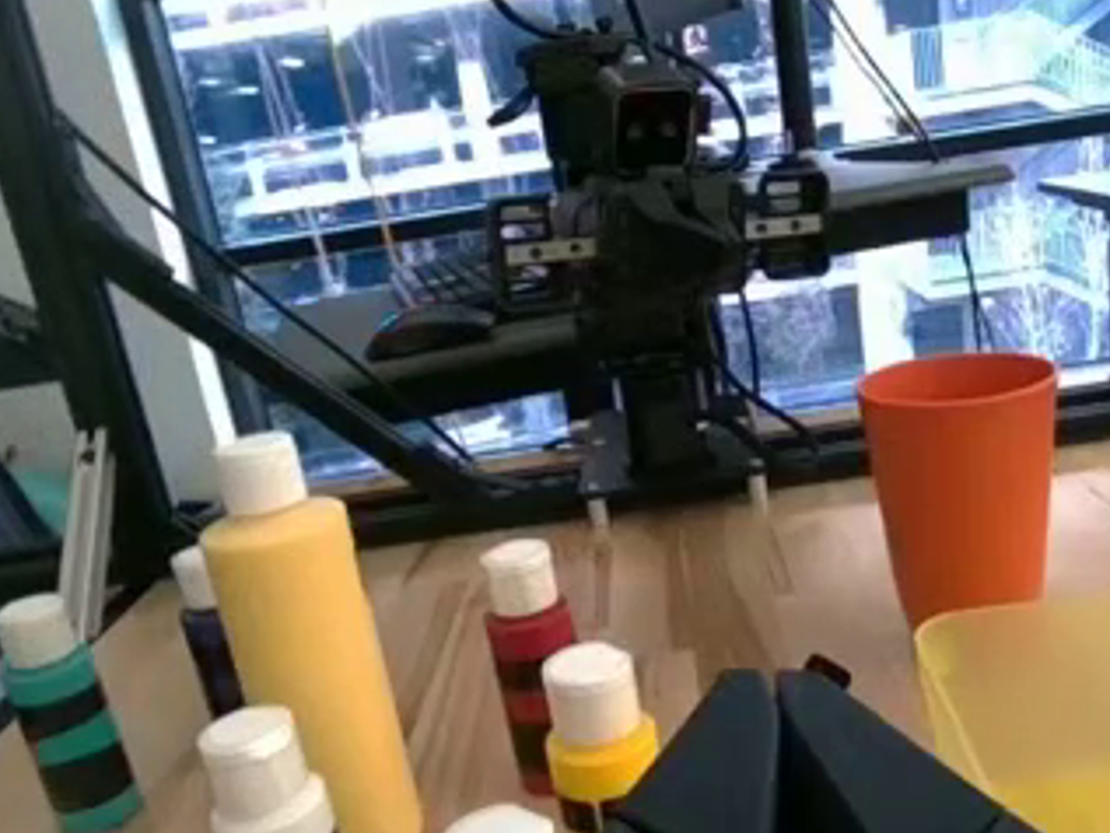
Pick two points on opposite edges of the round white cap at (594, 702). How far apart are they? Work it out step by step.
Actual size ≈ 2.9 cm
Edge pixels: (583, 647), (602, 743)
Size in the image = √((602 − 583)² + (743 − 647)²) = 98 px
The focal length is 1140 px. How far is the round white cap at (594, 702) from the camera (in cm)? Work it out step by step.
Distance from the camera = focal length × actual size / size in the image = 1140 × 2.9 / 98 = 33.7 cm
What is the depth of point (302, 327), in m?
1.264
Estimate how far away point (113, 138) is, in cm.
332.1
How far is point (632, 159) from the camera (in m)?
0.587
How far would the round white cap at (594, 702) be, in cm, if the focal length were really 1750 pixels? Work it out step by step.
Distance from the camera = focal length × actual size / size in the image = 1750 × 2.9 / 98 = 51.8 cm
